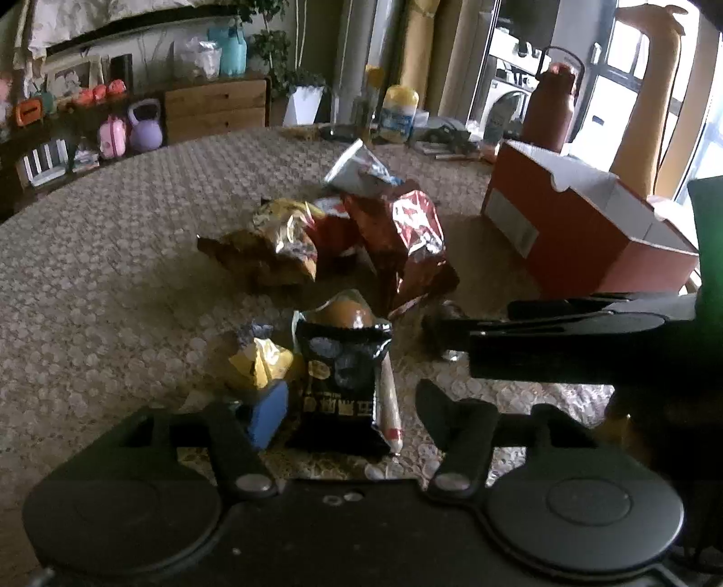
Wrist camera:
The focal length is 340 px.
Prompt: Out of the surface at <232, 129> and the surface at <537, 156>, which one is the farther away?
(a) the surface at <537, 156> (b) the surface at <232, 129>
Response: (b) the surface at <232, 129>

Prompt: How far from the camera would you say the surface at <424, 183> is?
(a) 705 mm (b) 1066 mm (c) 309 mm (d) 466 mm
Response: (d) 466 mm

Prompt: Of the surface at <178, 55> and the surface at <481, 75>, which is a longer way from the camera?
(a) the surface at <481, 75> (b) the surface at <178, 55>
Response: (a) the surface at <481, 75>

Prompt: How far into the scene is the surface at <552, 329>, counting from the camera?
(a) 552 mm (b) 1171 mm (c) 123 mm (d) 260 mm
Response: (c) 123 mm

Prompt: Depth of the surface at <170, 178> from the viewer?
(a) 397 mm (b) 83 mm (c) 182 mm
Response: (a) 397 mm

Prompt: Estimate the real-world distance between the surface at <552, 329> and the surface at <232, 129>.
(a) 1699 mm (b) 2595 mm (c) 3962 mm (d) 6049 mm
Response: (a) 1699 mm

